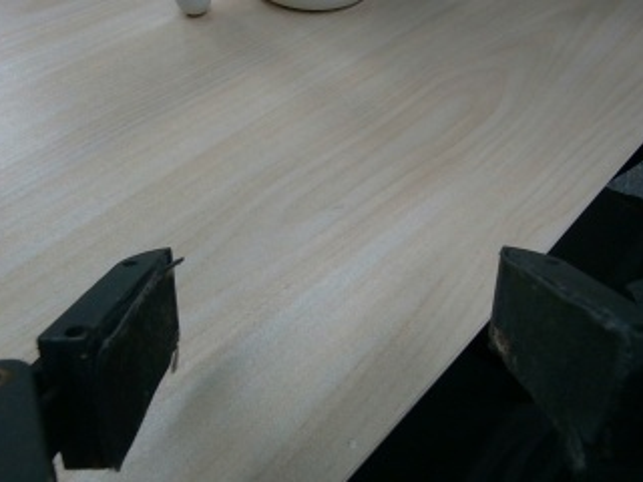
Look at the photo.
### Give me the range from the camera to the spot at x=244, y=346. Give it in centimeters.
The spot at x=244, y=346 sits about 11.9 centimeters away.

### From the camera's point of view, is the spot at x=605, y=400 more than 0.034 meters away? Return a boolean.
true

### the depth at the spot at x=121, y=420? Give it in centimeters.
7.0 centimeters from the camera.

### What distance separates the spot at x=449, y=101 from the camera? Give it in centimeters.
About 18.2 centimeters from the camera.

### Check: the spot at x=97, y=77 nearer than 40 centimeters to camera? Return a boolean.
true

